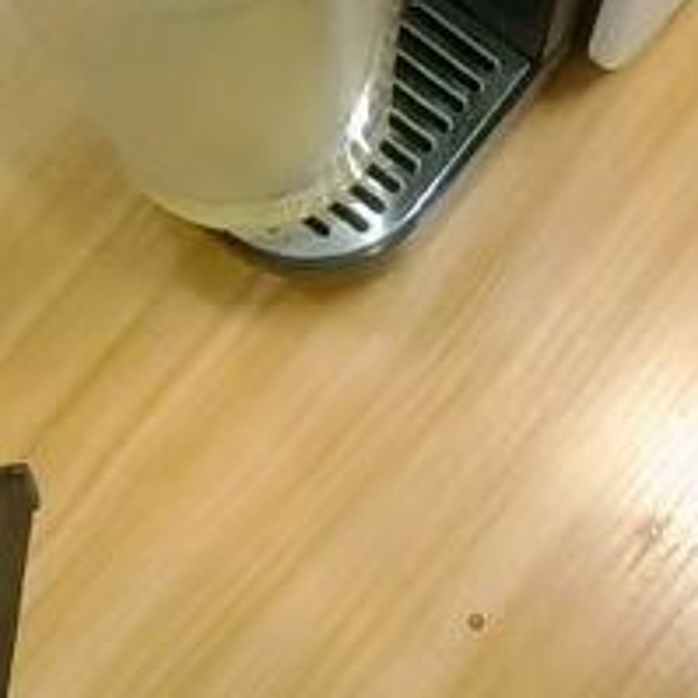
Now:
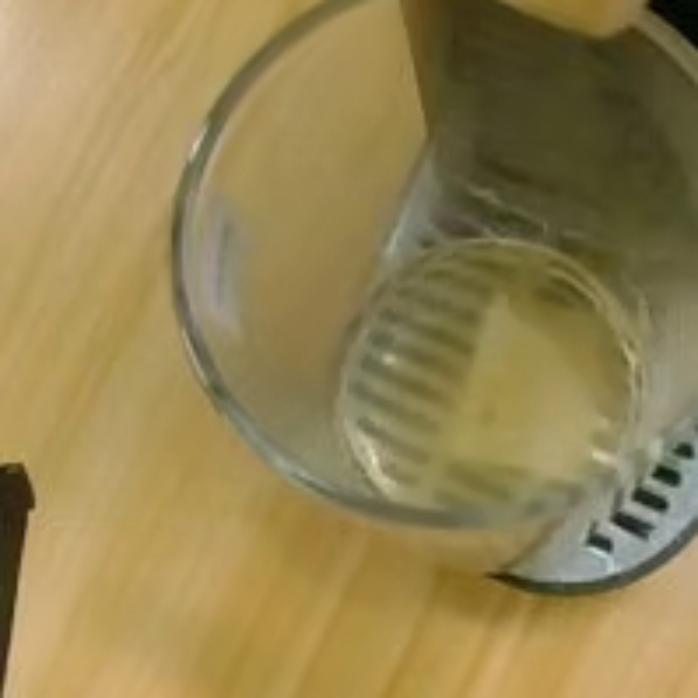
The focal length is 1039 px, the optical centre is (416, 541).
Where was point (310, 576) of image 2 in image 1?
[66, 229]
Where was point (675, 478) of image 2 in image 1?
[392, 184]
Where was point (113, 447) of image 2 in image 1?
out of view
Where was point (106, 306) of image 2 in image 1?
out of view
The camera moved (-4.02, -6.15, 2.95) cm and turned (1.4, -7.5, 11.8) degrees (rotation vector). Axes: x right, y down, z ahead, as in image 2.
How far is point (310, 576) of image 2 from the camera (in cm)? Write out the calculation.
Match in image 1: (66, 229)
Lens distortion: small
With the camera's turn undone = (66, 229) rotated by (-1.4, 7.5, -11.8) degrees = (162, 328)
Disparity in y = 328 - 576 = -248 px
Pixels from centre = 328 - 541 = -213 px
Depth = (focal length * move down - pixels from centre * move ahead) / disparity = (1039 * (-6.15) - (-213) * 2.95) / (-248) = (-6389.85 - (-628.35)) / (-248) = -5761.5 / (-248) = 23.2 cm
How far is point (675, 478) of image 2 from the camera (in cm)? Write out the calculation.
Match in image 1: (392, 184)
Lens distortion: small
With the camera's turn undone = (392, 184) rotated by (-1.4, 7.5, -11.8) degrees = (457, 210)
Disparity in y = 210 - 478 = -268 px
Pixels from centre = 210 - 541 = -331 px
Depth = (focal length * move down - pixels from centre * move ahead) / disparity = (1039 * (-6.15) - (-331) * 2.95) / (-268) = (-6389.85 - (-976.45)) / (-268) = -5413.4 / (-268) = 20.2 cm
